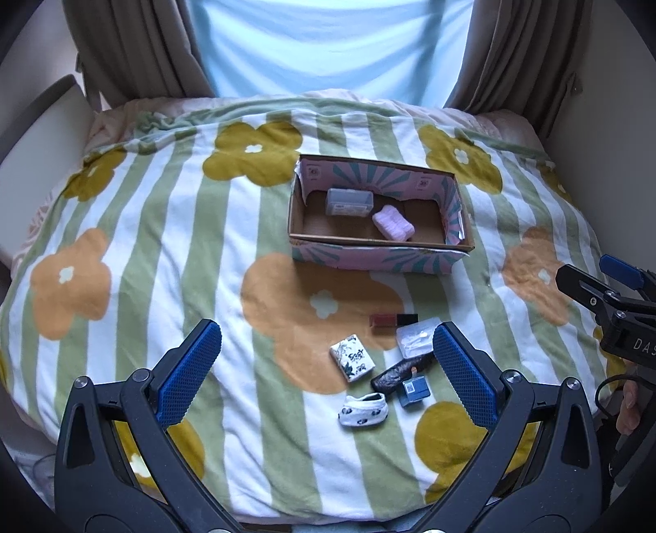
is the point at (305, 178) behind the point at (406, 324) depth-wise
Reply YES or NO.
YES.
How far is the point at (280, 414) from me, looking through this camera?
34.2 centimetres.
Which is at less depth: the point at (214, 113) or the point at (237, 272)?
The point at (237, 272).
